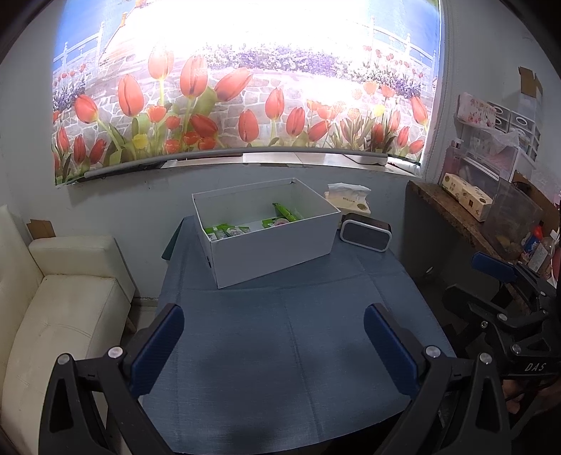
From the camera's viewpoint, is the blue-covered table near (279, 351) closer in than the white box near (272, 244)? (yes/no)
=> Yes.
Is the surface at (344, 213) less than 94 cm out from the lens? (yes/no)
=> Yes.
Is the surface at (160, 81) nearer than 20 cm to the camera or not? (yes/no)
=> No.
